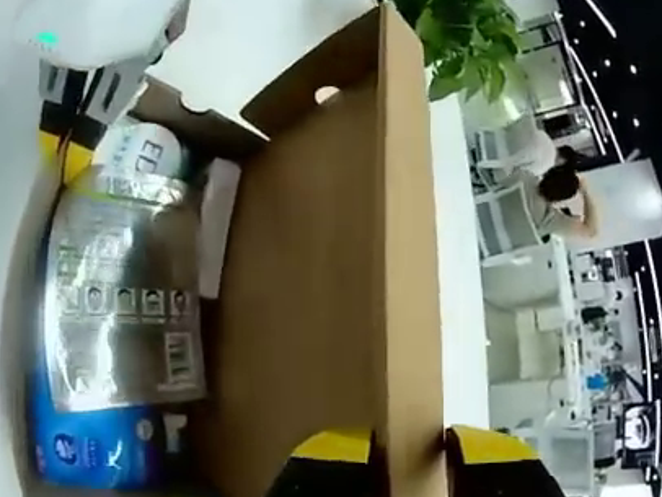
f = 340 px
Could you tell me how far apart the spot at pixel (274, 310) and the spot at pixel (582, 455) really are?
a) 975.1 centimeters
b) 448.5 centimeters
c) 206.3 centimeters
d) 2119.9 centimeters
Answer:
c
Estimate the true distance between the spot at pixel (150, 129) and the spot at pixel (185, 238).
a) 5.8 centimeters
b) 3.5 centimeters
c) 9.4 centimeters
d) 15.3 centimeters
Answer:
c
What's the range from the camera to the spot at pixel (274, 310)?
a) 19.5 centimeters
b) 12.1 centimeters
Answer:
a
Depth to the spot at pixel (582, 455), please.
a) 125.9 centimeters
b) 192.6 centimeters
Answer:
a
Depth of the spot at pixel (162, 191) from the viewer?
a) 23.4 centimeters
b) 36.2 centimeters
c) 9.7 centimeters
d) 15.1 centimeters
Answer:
a
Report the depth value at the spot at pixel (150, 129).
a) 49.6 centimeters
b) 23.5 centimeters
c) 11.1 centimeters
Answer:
b
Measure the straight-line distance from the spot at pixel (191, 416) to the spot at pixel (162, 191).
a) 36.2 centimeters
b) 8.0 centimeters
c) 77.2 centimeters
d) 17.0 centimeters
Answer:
d
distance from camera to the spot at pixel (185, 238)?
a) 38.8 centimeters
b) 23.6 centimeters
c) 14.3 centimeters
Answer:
b
